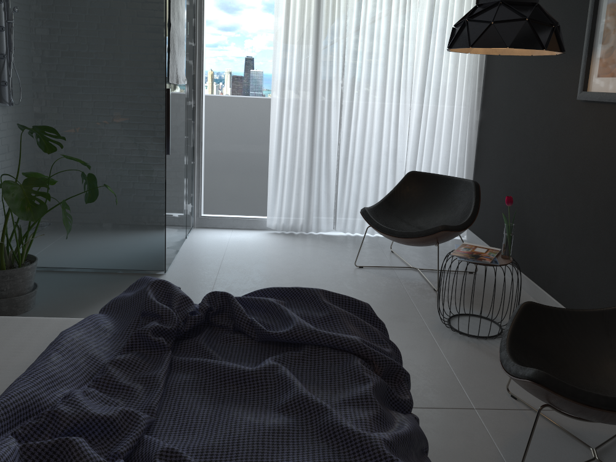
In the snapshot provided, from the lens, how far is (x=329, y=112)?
4.62m

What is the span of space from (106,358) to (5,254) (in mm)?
1818

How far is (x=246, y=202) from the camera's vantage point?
4984mm

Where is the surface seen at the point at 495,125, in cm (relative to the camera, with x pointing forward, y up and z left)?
(440, 87, -154)

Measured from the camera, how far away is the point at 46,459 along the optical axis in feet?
3.78

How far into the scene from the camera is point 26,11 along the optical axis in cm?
330

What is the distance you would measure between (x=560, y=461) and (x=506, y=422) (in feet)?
0.86

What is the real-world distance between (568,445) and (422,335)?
3.22ft

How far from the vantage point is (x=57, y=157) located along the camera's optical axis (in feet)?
11.7

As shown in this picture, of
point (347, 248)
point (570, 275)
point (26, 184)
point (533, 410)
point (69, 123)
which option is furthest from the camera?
point (347, 248)

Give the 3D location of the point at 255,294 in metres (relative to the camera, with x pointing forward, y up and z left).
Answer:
(2.02, -0.23, 0.19)

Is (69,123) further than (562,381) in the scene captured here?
Yes

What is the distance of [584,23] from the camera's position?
3.09 metres

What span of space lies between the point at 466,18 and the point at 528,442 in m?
2.01

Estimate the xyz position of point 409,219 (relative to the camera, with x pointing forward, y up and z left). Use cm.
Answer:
(424, 9, -79)

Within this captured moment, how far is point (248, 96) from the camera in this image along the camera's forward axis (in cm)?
472

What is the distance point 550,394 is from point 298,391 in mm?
901

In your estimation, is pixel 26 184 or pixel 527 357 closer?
pixel 527 357

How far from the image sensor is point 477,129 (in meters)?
4.76

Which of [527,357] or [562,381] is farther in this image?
[527,357]

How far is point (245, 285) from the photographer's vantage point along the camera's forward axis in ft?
12.1

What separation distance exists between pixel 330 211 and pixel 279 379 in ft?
11.4

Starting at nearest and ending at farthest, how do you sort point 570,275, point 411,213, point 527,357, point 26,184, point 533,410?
point 527,357
point 533,410
point 26,184
point 570,275
point 411,213
